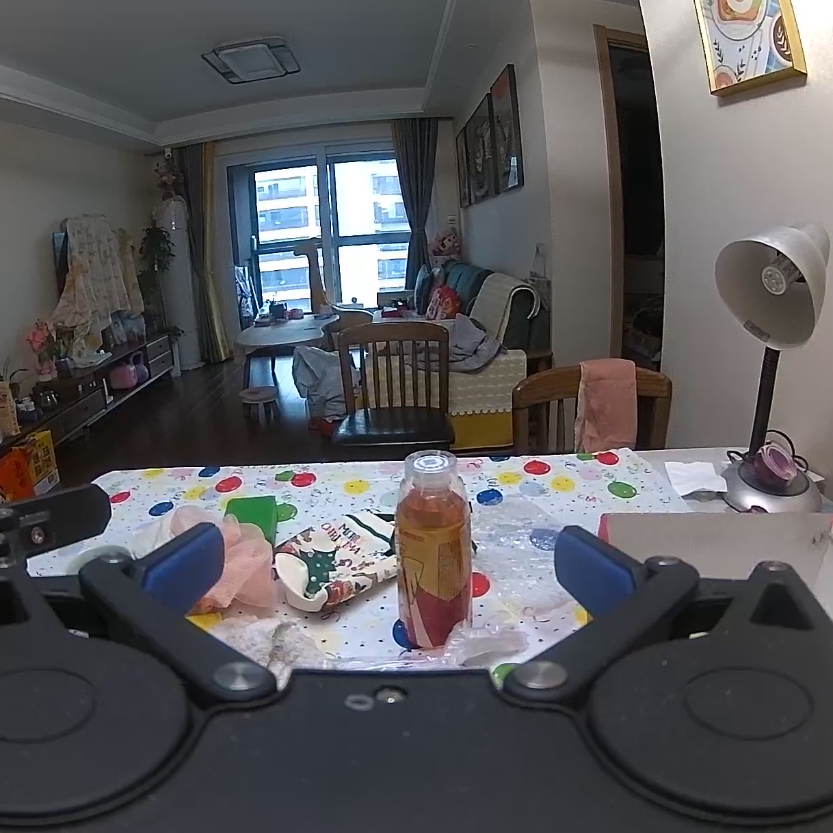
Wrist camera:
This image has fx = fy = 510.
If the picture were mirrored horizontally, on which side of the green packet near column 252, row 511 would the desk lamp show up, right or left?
left
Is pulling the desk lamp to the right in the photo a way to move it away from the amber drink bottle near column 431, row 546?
yes
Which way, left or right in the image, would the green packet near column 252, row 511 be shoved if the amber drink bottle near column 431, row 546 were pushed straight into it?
left
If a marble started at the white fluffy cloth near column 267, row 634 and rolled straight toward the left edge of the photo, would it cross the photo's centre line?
no
